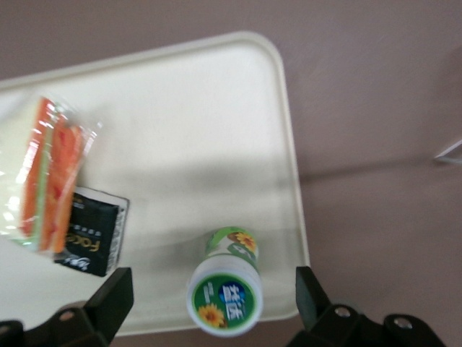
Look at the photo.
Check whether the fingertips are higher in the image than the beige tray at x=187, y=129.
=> no
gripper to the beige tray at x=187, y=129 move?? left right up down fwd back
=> left: 3.4 centimeters, up: 8.0 centimeters and forward: 11.5 centimeters
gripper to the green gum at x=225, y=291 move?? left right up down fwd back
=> right: 0.4 centimeters, down: 3.0 centimeters and forward: 2.9 centimeters
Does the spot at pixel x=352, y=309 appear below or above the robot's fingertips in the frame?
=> below
